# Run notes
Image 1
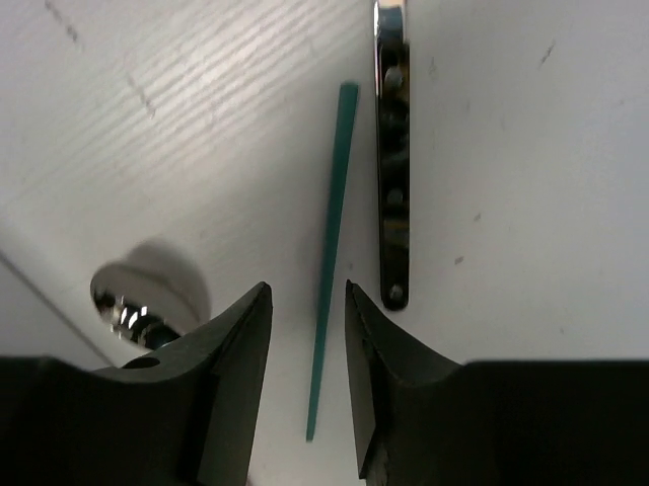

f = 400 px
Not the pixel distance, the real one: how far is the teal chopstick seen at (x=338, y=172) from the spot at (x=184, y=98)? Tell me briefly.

roughly 6.8 centimeters

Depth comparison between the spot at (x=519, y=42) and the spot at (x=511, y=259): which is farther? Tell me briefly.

The spot at (x=511, y=259), it's more distant.

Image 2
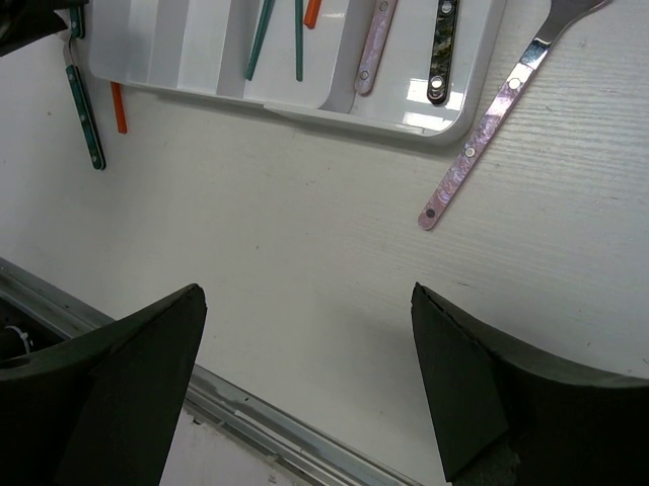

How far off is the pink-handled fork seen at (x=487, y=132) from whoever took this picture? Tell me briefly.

24.6 centimeters or so.

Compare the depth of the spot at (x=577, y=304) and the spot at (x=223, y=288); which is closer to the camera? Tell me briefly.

The spot at (x=577, y=304).

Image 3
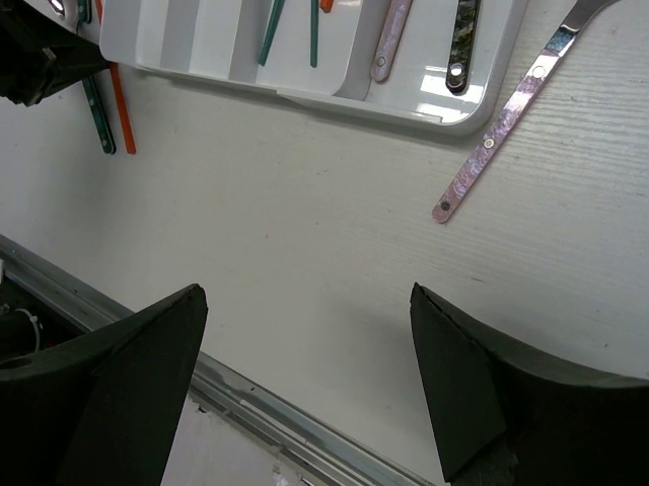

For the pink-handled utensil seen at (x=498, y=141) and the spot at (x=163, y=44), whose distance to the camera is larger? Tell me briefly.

The spot at (x=163, y=44).

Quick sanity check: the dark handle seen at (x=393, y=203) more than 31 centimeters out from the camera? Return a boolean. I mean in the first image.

false

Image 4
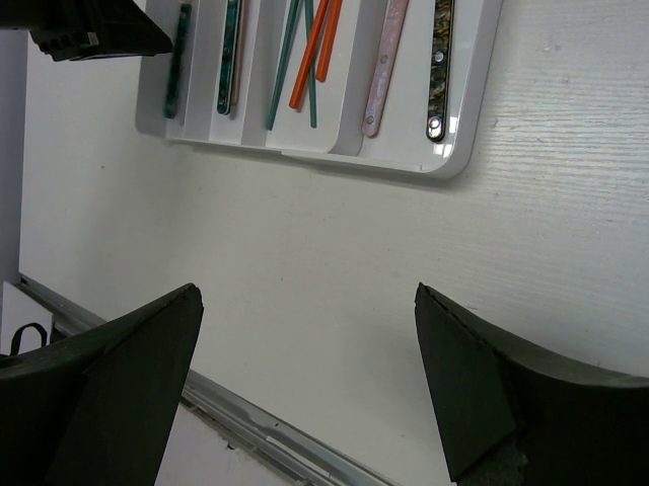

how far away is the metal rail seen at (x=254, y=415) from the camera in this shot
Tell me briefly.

I'd say 40.2 centimeters.

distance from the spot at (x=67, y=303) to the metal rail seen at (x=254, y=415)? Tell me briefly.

Around 39.5 centimeters.

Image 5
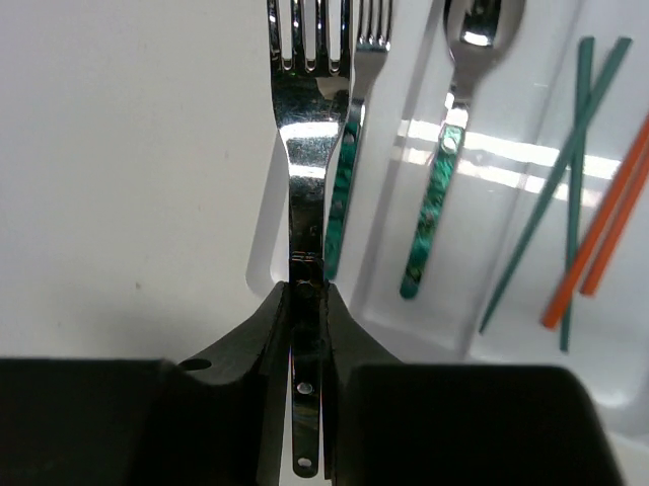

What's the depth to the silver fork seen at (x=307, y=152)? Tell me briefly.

Approximately 12.3 centimeters.

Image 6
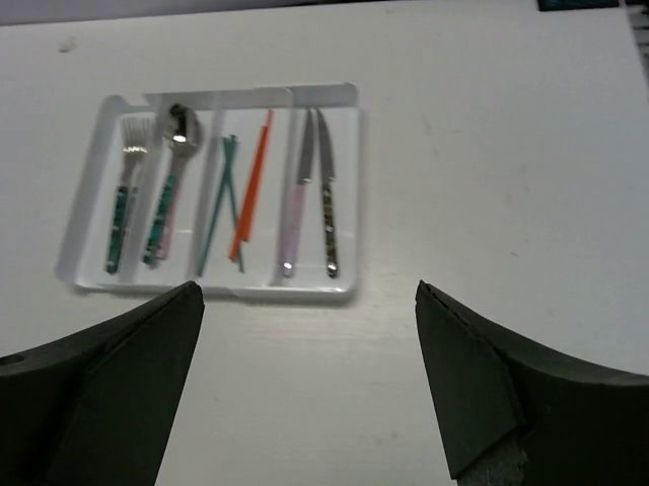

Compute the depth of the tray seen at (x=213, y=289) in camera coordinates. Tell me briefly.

The tray seen at (x=213, y=289) sits about 44.4 centimeters away.

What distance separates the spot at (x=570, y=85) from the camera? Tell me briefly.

50.7 centimeters from the camera.

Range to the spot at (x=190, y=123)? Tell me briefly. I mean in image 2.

Somewhere near 36.6 centimeters.

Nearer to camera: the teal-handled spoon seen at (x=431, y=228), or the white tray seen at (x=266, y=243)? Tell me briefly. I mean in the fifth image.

Closer: the teal-handled spoon

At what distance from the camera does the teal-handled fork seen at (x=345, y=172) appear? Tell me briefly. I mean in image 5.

Somewhere near 27.9 centimeters.

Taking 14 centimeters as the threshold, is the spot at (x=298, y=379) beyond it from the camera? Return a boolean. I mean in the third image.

true

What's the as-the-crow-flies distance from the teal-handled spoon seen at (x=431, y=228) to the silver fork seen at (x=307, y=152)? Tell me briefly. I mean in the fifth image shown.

I'd say 15.3 centimeters.

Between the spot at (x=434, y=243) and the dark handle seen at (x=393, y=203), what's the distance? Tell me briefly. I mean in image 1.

My estimate is 3.3 centimeters.

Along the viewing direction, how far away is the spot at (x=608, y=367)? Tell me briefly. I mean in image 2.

The camera is 23.3 centimeters from the spot at (x=608, y=367).

